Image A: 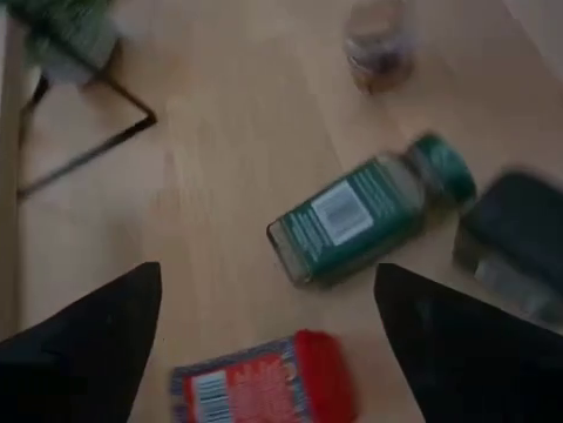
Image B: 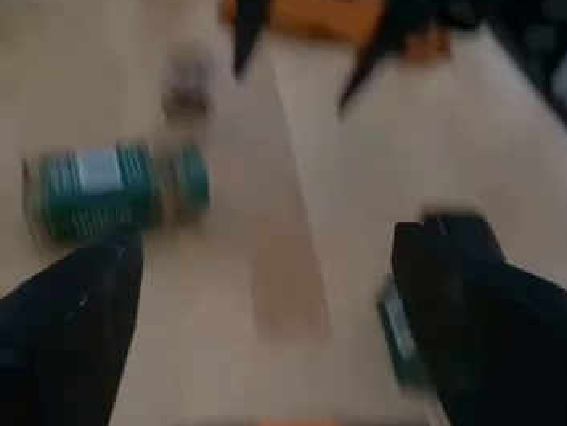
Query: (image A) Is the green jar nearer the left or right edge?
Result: right
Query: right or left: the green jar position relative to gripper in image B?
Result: left
